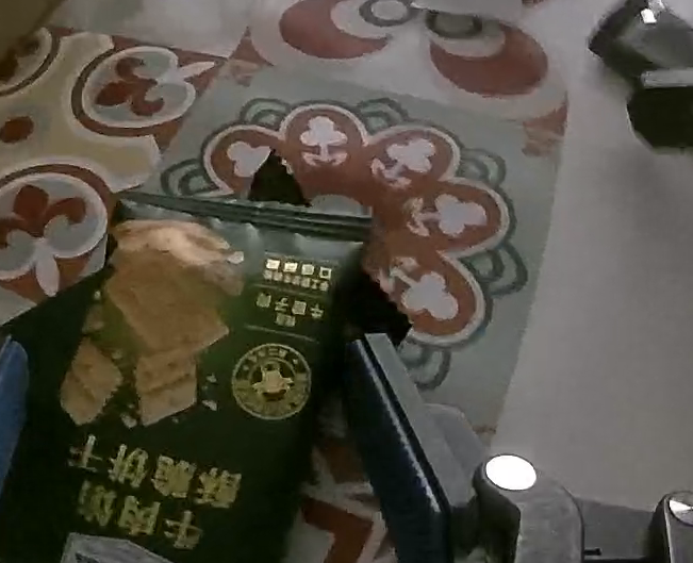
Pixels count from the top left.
The camera is separated from pixel (x=461, y=203) by 153 mm.
Relative to the camera, pixel (x=480, y=305) sits at a depth of 140 mm.
From the viewpoint of this photo, pixel (x=199, y=185) is 157 mm away.
